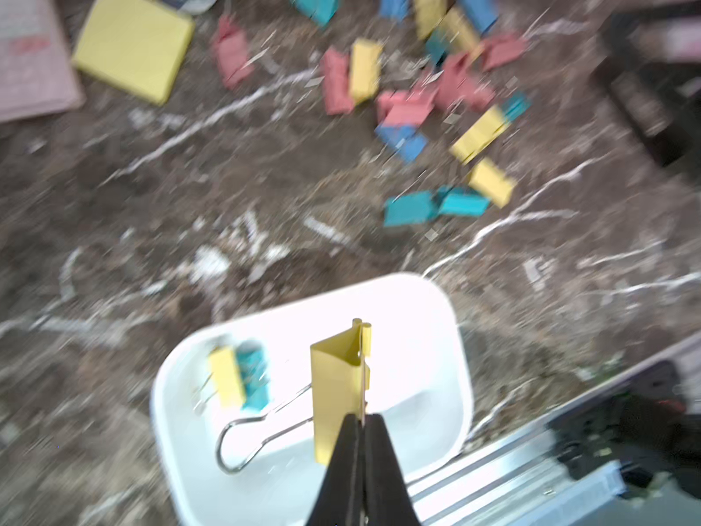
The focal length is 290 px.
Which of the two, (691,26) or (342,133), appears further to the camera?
(342,133)

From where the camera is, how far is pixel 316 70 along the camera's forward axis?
1.013 feet

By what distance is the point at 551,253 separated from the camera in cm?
35.0

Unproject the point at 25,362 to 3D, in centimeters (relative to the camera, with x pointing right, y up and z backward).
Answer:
(-28.0, -8.0, -26.7)

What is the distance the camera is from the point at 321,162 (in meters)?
0.308

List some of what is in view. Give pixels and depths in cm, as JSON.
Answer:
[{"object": "white storage box", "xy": [447, 327], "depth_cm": 25.9}]

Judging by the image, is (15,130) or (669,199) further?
(669,199)

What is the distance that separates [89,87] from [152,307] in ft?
0.637

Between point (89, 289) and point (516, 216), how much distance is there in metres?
0.445

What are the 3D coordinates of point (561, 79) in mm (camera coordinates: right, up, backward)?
(264, 215, -355)

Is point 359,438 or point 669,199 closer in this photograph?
point 359,438

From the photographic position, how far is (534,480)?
0.341 meters

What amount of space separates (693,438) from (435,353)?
250 mm

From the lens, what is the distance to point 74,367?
27.3cm

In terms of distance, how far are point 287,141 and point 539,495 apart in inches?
18.72

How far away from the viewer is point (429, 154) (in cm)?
32.8

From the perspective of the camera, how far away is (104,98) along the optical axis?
0.913 ft

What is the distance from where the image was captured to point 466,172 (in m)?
0.335
